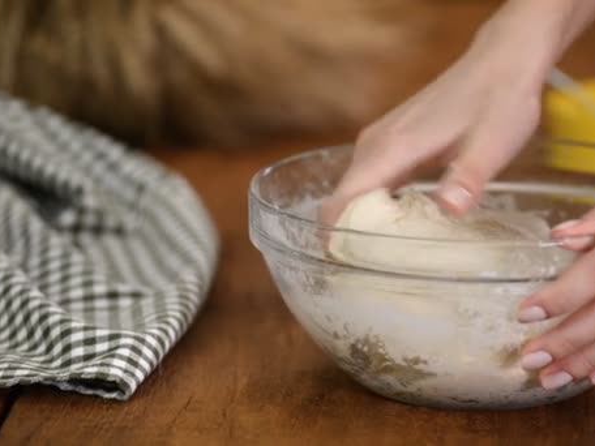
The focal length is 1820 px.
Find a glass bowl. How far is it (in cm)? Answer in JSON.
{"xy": [422, 305], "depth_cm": 81.7}
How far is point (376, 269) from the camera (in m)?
0.819
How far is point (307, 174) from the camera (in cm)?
95.9
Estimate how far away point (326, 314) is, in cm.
84.6
